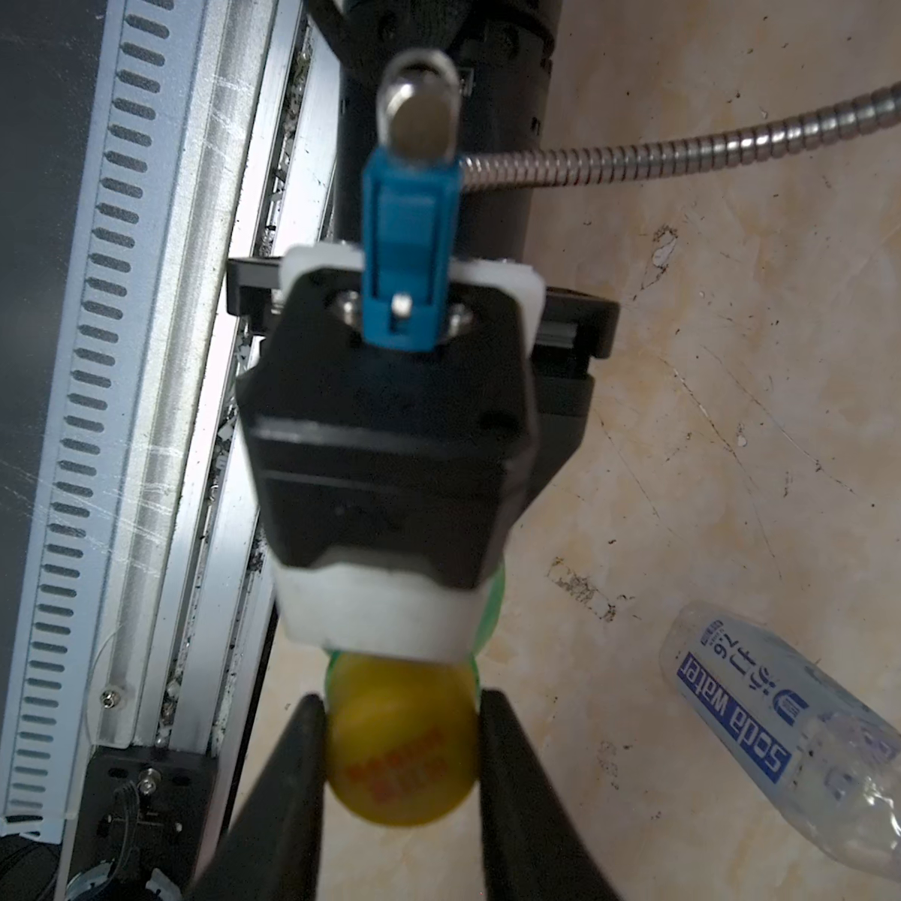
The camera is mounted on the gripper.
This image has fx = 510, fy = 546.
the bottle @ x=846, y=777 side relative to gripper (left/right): Right.
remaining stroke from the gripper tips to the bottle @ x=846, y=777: 0.072 m.
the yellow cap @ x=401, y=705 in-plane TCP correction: Left by 0.001 m; up by 0.014 m.
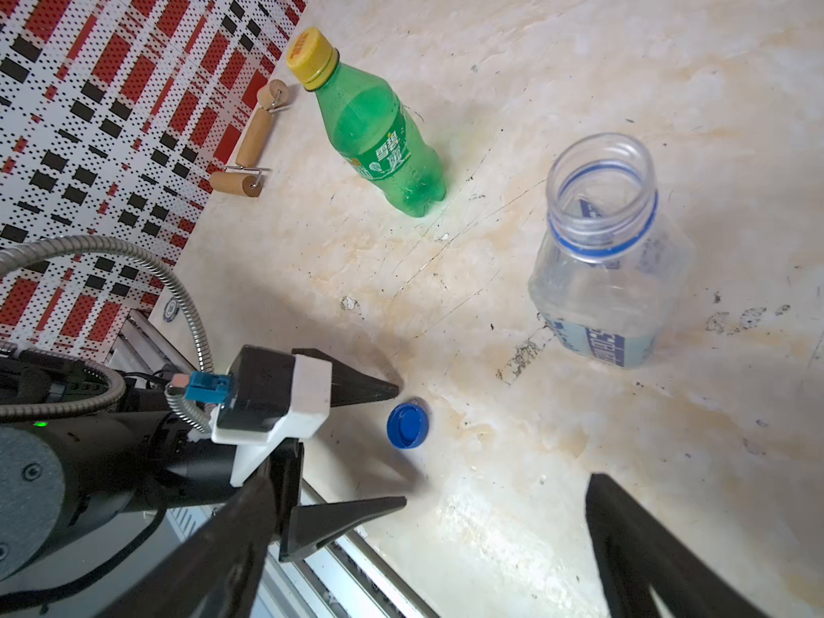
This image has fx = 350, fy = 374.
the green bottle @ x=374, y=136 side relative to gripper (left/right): Left.
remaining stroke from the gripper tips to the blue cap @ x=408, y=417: 0.152 m.
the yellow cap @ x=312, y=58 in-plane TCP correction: Left by 0.077 m; up by 0.119 m.
